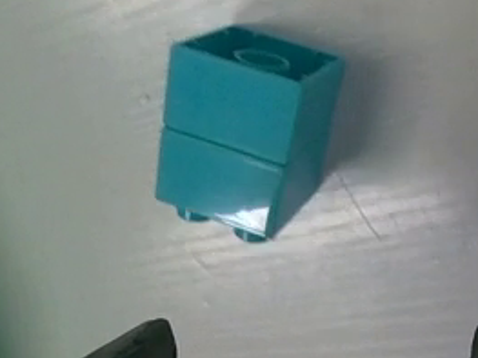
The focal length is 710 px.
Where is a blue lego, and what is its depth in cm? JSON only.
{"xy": [251, 93], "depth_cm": 15.3}
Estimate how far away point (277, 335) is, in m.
0.218
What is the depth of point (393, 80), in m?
0.175
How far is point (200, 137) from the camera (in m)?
0.161
